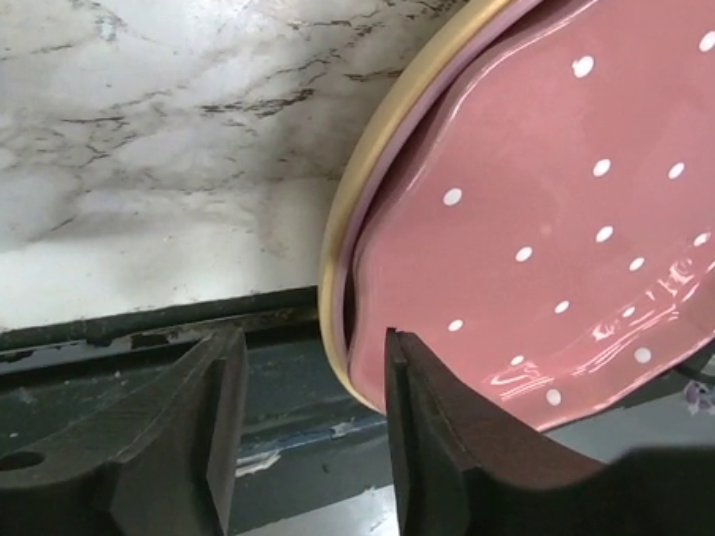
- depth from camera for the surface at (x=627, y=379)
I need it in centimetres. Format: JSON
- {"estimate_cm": 27.4}
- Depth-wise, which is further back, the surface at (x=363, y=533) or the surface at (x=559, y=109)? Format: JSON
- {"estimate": "surface at (x=363, y=533)"}
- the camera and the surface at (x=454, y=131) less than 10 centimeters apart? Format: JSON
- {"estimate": false}
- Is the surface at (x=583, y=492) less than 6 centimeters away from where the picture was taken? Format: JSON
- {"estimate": true}
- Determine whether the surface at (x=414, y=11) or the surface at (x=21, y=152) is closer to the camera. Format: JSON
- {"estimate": "surface at (x=21, y=152)"}
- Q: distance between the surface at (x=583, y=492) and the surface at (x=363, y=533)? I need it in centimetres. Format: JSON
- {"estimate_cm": 35.3}
